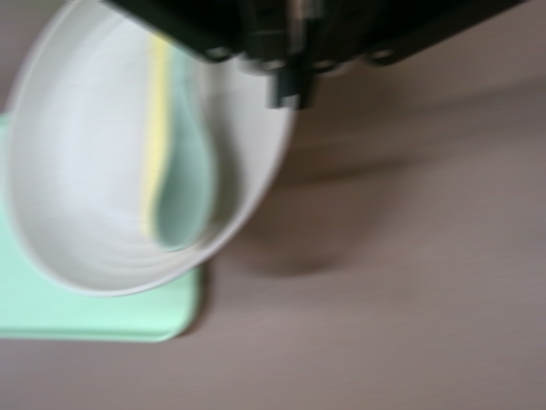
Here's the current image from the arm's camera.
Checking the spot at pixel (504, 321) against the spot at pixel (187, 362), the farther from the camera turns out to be the spot at pixel (187, 362).
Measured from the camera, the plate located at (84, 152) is 222 mm away.
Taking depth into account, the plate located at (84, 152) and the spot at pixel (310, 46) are 177 mm apart.
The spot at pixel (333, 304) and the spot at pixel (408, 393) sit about 67 mm from each other.
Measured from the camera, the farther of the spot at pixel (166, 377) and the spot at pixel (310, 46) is the spot at pixel (166, 377).
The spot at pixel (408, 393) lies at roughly 198 mm from the camera.
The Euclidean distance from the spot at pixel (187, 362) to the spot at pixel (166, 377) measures 23 mm.
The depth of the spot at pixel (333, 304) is 226 mm.
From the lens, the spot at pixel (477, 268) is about 199 mm away.
